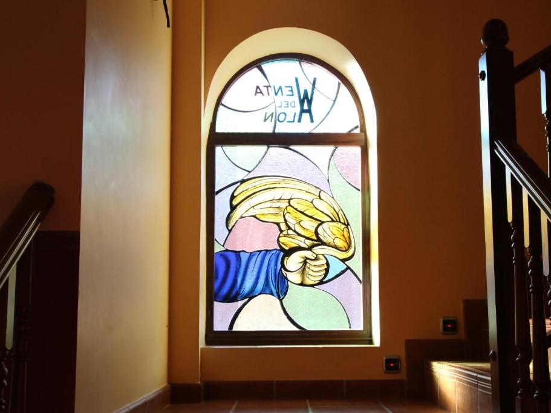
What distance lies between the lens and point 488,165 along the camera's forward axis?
192 cm

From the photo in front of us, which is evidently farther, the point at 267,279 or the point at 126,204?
the point at 267,279

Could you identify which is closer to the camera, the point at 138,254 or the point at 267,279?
the point at 138,254

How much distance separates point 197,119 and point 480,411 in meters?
2.22

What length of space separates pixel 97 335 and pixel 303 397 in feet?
5.36

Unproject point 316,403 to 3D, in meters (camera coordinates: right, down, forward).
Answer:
(0.23, 1.10, 3.41)

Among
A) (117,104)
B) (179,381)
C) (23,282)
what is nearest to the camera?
(23,282)

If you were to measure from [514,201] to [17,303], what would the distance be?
1523mm

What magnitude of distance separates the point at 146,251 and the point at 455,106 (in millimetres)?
2070

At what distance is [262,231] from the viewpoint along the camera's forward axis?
3920 mm

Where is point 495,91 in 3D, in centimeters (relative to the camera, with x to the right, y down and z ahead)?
(69, -36, 189)

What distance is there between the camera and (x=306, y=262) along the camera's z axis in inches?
153

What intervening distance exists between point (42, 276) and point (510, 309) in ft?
4.90

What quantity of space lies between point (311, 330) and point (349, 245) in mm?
596

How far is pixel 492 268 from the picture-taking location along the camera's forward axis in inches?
71.7

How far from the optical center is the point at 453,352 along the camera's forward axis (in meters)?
3.53

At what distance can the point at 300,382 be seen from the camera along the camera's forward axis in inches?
139

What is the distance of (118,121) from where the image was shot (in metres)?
2.54

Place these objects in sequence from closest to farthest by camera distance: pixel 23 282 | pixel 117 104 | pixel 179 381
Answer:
pixel 23 282 → pixel 117 104 → pixel 179 381

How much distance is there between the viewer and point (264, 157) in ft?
13.1

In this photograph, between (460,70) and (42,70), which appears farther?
(460,70)

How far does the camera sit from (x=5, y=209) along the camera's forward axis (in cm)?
205

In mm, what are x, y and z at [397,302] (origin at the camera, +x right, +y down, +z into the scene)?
(726, 568, 3604)
